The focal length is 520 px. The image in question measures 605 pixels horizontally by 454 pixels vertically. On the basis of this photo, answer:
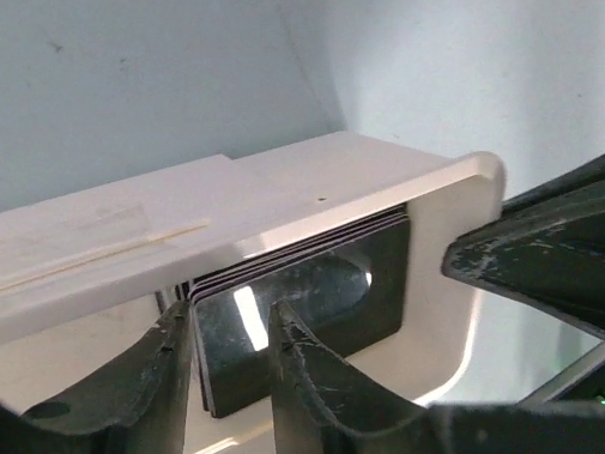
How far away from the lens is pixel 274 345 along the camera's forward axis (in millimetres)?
121

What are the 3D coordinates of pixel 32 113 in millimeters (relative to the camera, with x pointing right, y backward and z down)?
(-77, -139, -33)

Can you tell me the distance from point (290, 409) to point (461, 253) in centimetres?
10.3

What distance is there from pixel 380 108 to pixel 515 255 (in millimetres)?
78

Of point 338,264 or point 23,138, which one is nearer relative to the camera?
point 23,138

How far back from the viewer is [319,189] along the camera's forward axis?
14.7 cm

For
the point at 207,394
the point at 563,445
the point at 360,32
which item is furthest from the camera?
the point at 360,32

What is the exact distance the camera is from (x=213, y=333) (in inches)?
6.25

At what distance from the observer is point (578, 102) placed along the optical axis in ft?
0.914

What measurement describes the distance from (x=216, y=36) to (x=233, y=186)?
0.160ft

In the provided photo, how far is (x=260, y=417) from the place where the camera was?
0.587 feet

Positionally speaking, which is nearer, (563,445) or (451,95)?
(563,445)

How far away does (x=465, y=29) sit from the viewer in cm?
21.7

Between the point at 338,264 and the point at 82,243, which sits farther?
the point at 338,264

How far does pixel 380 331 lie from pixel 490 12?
13.5cm

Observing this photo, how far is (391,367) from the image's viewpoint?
0.652 ft

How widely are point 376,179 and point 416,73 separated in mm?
78

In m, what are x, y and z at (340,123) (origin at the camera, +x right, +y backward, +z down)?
(0.014, -0.202, -0.039)

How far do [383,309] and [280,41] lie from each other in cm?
10.3

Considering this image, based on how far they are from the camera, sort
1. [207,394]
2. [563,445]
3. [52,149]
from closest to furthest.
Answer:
[563,445]
[52,149]
[207,394]

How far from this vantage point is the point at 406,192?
0.145 metres

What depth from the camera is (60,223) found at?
0.135m

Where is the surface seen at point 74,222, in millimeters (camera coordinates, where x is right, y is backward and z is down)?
(-62, -134, -1)
